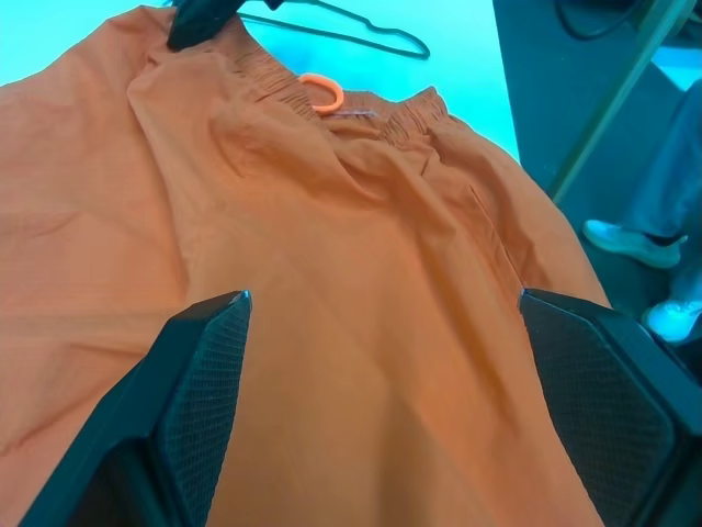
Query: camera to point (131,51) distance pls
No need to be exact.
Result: Roughly 30 centimeters from the viewpoint.
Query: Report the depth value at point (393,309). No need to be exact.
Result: About 21 centimeters from the camera.
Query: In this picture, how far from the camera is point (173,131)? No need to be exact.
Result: Around 27 centimeters.
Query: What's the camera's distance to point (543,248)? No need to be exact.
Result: Around 23 centimeters.
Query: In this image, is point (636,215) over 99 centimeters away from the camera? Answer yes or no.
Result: yes
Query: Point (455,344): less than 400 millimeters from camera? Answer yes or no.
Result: yes
